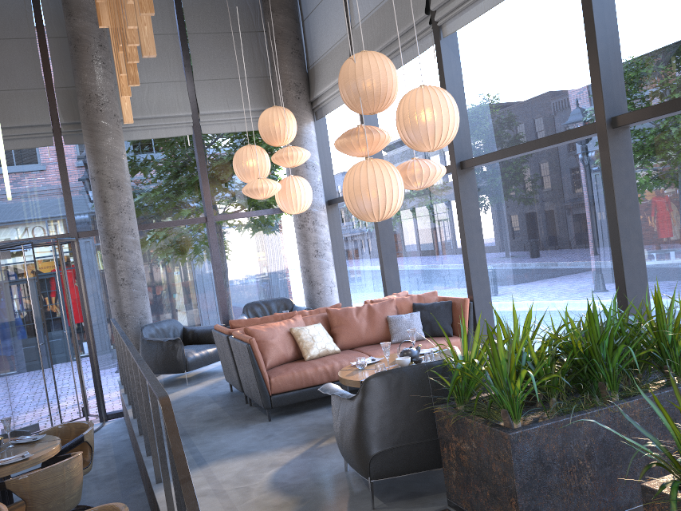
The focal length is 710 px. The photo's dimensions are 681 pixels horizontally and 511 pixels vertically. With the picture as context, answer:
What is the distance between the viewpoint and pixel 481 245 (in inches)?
268

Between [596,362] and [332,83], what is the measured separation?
670 centimetres

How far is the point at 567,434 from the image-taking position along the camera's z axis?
315 centimetres

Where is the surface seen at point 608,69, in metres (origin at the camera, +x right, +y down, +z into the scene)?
(1.83, -1.26, 4.81)

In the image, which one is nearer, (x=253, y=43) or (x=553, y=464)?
(x=553, y=464)

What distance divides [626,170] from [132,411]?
5.00 meters

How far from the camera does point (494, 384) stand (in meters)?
3.19

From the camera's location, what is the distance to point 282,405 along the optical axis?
6.09 m

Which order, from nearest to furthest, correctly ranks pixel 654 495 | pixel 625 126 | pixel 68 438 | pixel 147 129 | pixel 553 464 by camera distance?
pixel 654 495, pixel 553 464, pixel 625 126, pixel 68 438, pixel 147 129

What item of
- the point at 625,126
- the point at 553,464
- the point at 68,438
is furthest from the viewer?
the point at 68,438

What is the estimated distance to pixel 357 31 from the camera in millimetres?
8451

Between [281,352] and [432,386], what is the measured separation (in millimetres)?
2818

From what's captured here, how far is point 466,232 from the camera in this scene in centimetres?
676

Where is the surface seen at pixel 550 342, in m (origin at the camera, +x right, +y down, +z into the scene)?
(1.09, 0.45, 3.62)

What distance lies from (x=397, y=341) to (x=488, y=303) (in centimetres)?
96

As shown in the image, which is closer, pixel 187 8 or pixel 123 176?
pixel 123 176

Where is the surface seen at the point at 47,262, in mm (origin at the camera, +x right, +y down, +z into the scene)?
(-4027, 95, 9807)

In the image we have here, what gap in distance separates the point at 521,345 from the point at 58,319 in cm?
821

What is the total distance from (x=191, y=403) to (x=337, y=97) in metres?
4.45

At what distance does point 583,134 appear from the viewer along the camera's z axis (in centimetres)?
509

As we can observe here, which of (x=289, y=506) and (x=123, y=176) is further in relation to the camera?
(x=123, y=176)

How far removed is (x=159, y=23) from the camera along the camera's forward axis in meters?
9.94

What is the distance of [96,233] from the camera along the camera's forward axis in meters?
9.63
